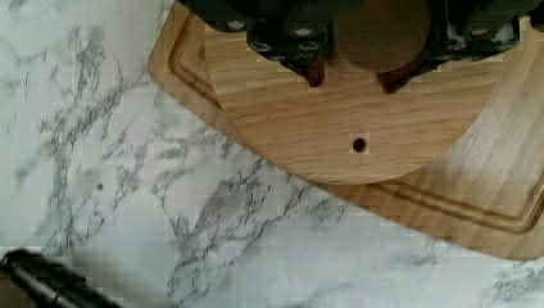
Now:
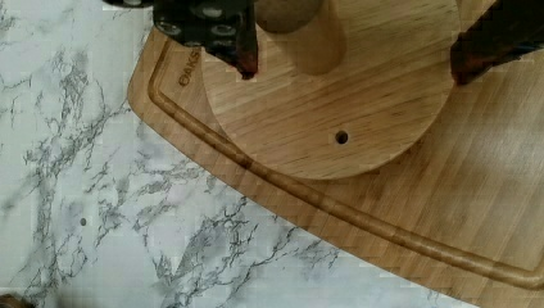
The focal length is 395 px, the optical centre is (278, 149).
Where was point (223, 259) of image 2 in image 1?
[238, 217]
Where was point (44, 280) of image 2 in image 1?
[60, 242]
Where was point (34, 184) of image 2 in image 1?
[49, 152]
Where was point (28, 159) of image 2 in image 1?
[43, 129]
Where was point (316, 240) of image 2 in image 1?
[325, 199]
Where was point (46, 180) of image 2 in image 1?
[62, 148]
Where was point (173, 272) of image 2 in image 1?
[190, 230]
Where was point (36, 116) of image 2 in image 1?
[51, 87]
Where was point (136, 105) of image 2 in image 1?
[157, 75]
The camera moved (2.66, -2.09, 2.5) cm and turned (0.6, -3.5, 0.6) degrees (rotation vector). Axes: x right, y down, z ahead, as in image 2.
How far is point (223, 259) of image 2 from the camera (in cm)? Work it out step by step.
Same point in image 1: (238, 217)
Lens distortion: small
Corrected for the turn = (238, 217) rotated by (-0.6, 3.5, -0.6) degrees = (263, 221)
Disparity in x = 263 − 223 = 40 px
Pixels from centre = 263 − 278 = -15 px
Depth = (focal length × move right − pixels from centre × move ahead) ÷ disparity = (395 × 2.66 − (-15) × 2.5) ÷ 40 = (1050.7 − (-37.5)) ÷ 40 = 1088.2 ÷ 40 = 27.2 cm
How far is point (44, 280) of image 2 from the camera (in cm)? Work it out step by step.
Same point in image 1: (60, 242)
Lens distortion: small
Corrected for the turn = (60, 242) rotated by (-0.6, 3.5, -0.6) degrees = (91, 246)
Disparity in x = 91 − 44 = 47 px
Pixels from centre = 91 − 278 = -187 px
Depth = (focal length × move right − pixels from centre × move ahead) ÷ disparity = (395 × 2.66 − (-187) × 2.5) ÷ 47 = (1050.7 − (-467.5)) ÷ 47 = 1518.2 ÷ 47 = 32.3 cm
